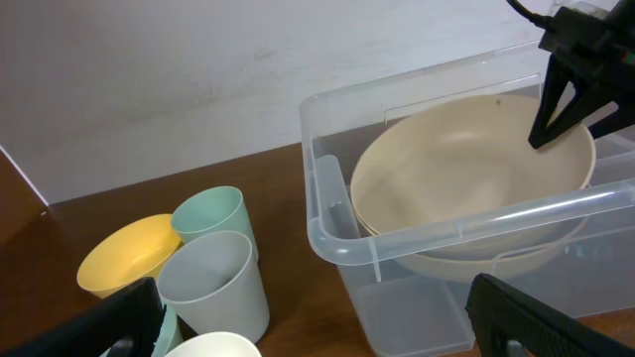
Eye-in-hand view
Sliding the green cup at (x=212, y=212) over to the container at (x=409, y=300) would move it in the image in this vertical direction: down.
Pushing the container at (x=409, y=300) to the green cup at (x=212, y=212) moves it, in depth from the camera, farther
The side of the image the green cup at (x=212, y=212) must move toward to reach the container at (x=409, y=300) is the right.
